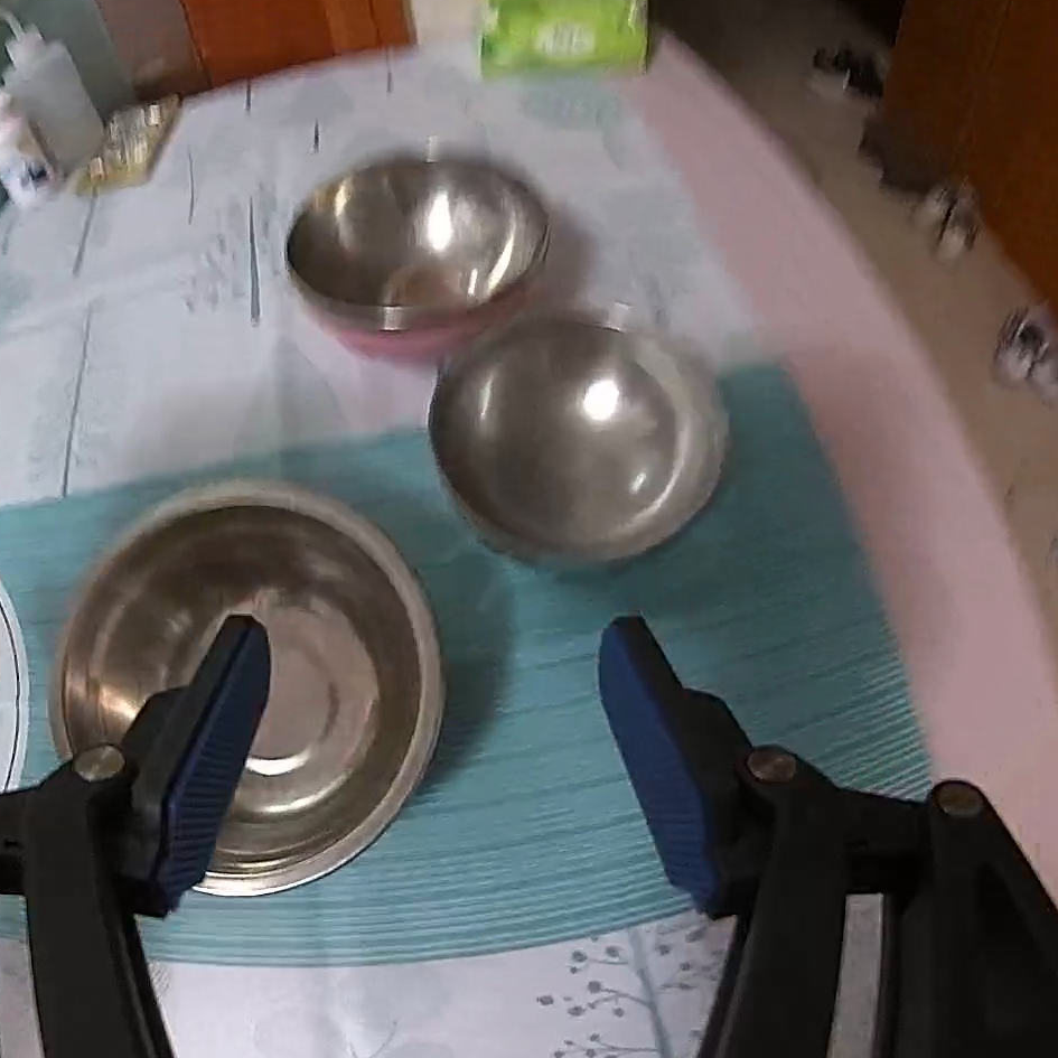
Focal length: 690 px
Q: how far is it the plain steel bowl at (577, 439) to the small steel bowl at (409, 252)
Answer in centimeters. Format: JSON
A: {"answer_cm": 13}
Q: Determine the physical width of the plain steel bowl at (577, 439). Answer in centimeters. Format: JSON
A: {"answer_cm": 11}
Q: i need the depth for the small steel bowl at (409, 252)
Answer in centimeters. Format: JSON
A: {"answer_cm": 33}
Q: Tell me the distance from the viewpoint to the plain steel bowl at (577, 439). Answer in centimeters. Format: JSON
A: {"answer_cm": 27}
